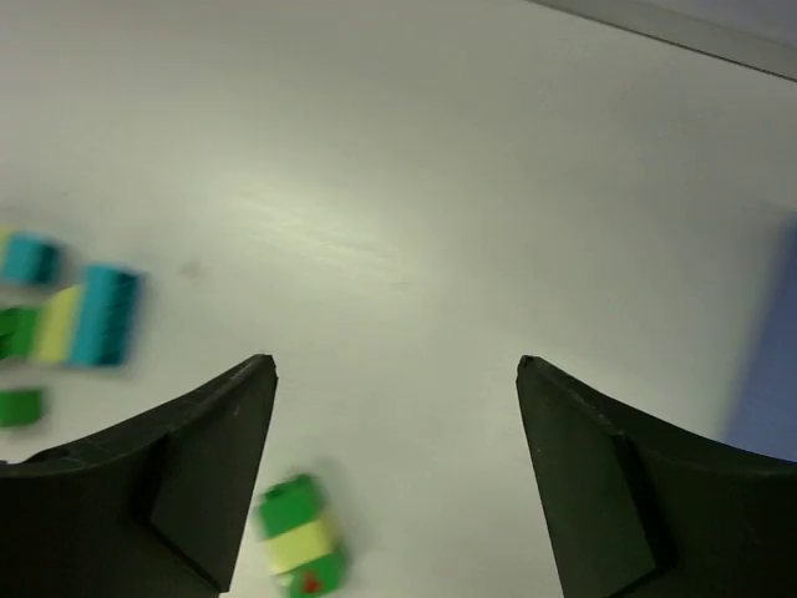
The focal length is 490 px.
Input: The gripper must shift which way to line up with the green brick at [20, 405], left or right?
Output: left
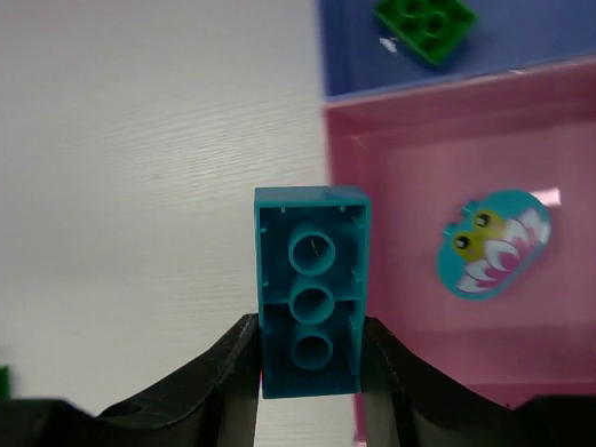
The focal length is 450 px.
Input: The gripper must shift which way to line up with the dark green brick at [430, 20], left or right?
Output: right
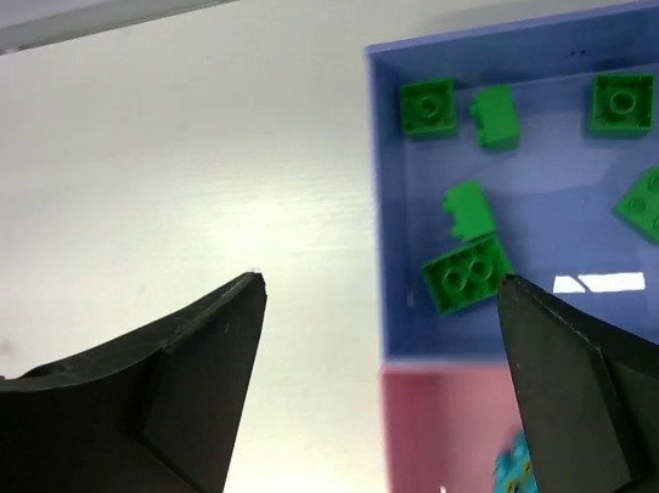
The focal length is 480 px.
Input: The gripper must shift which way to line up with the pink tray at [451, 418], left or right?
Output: right
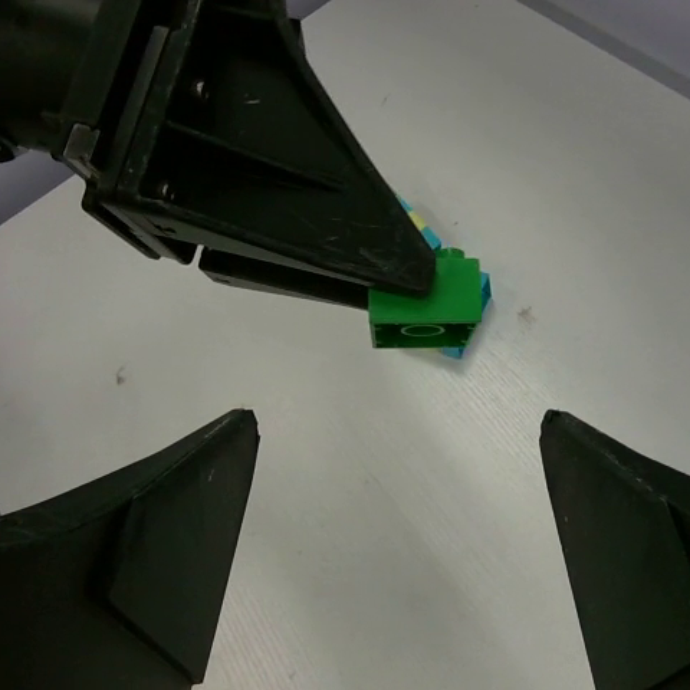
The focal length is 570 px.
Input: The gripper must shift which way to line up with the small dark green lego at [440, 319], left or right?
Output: right
